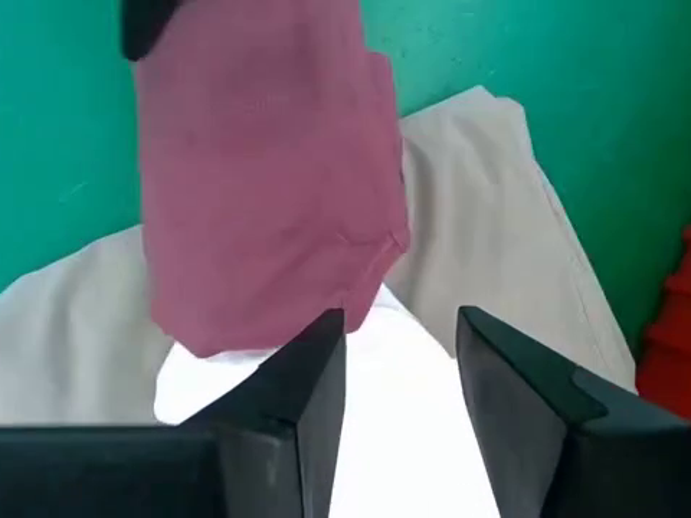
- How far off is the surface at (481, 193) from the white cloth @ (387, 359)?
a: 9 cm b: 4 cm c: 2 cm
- a
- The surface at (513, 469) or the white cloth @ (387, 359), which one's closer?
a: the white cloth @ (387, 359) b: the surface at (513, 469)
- b
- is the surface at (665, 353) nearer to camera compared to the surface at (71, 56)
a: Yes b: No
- b
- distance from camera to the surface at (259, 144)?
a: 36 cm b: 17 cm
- b
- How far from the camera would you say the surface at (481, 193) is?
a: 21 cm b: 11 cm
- a
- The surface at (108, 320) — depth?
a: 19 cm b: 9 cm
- a
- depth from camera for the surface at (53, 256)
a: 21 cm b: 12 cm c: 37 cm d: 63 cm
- a
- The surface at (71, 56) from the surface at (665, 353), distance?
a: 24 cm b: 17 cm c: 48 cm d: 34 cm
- d
